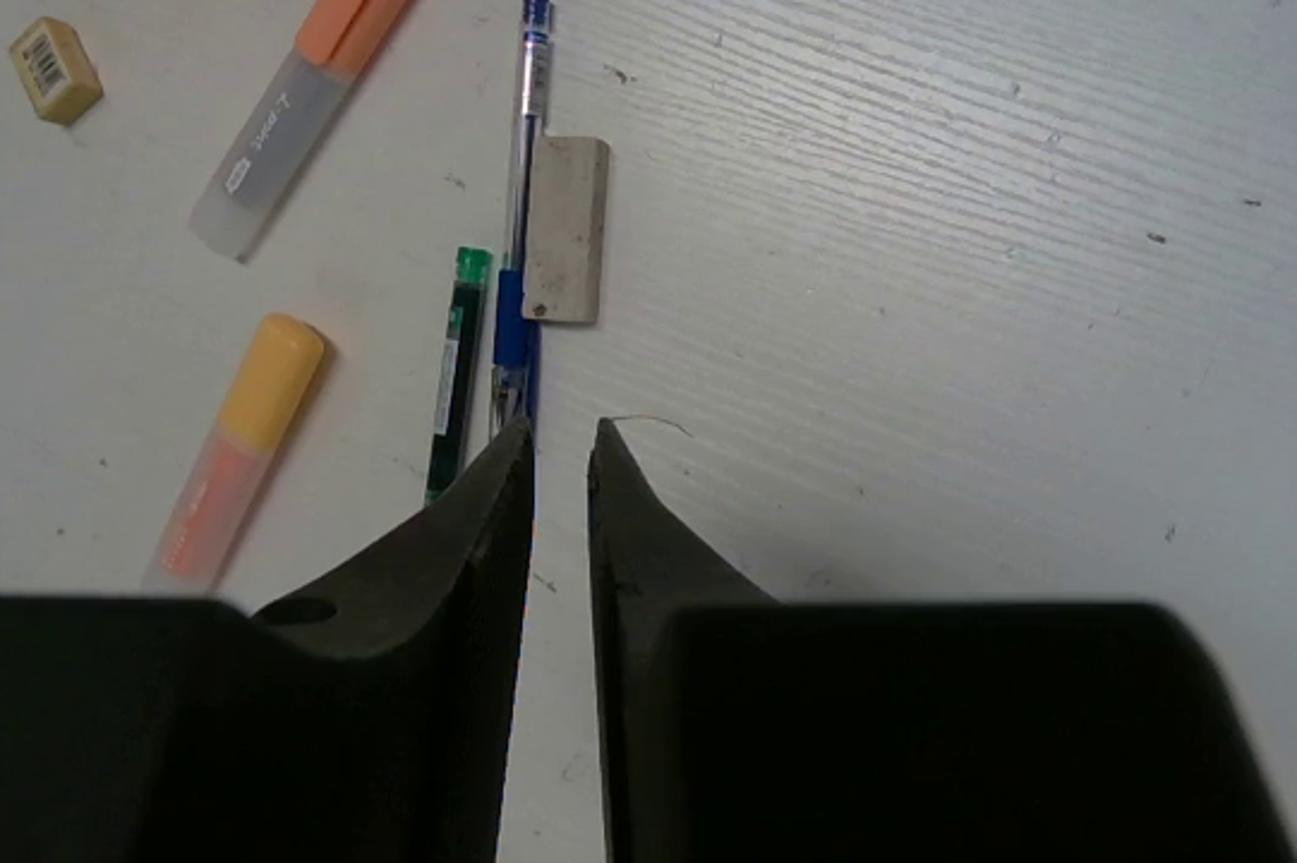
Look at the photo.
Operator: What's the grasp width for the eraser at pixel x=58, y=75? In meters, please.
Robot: 0.026 m
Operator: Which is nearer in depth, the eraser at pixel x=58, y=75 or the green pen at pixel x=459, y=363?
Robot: the green pen
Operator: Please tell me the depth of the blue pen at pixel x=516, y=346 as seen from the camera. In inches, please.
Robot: 11.3 in
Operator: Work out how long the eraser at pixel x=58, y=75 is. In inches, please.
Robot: 1.4 in
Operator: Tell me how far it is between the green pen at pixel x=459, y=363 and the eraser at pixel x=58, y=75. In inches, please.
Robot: 7.6 in
